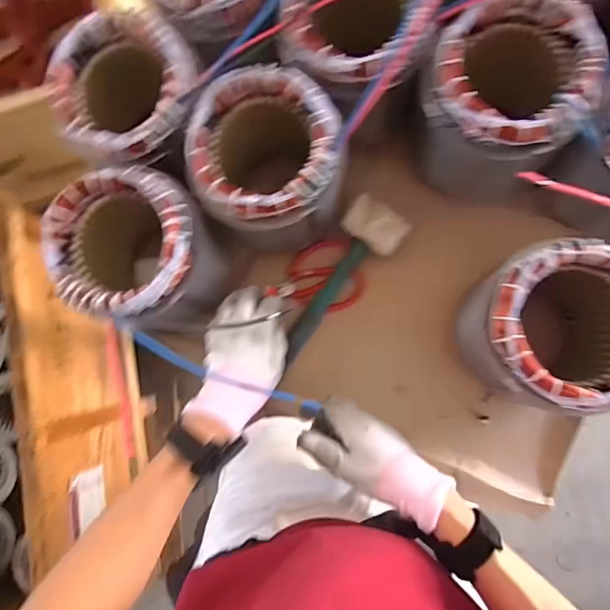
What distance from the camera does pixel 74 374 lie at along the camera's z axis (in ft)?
3.039

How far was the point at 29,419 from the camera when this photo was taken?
762 mm

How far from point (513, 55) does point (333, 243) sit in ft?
0.853

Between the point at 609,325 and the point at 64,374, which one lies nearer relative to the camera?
the point at 609,325

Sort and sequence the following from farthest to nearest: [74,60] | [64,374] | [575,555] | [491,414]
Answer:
[575,555] → [64,374] → [491,414] → [74,60]

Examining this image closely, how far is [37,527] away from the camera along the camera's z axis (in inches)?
29.23

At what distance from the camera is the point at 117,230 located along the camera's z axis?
1.650 feet

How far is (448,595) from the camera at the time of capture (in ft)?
1.130

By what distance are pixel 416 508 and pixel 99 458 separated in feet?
2.709

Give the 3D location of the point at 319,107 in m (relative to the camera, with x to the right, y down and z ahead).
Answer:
(0.013, -0.182, 0.415)

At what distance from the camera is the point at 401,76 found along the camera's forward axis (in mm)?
433

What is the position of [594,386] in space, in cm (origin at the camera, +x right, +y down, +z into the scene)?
(24.2, 6.9, 36.7)

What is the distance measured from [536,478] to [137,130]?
56.2 cm

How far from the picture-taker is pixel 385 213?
50.8 centimetres

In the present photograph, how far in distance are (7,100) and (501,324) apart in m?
1.256

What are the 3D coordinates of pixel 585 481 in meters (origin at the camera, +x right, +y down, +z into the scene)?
(0.768, 0.486, 1.187)

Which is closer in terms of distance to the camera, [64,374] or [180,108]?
[180,108]

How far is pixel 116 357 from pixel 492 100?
0.954m

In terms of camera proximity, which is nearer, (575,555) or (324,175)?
(324,175)

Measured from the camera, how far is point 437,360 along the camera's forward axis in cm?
54.3

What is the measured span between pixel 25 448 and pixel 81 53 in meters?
0.634

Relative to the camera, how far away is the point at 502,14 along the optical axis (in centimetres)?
40.8

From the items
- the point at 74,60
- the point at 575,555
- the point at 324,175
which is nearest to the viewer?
the point at 324,175
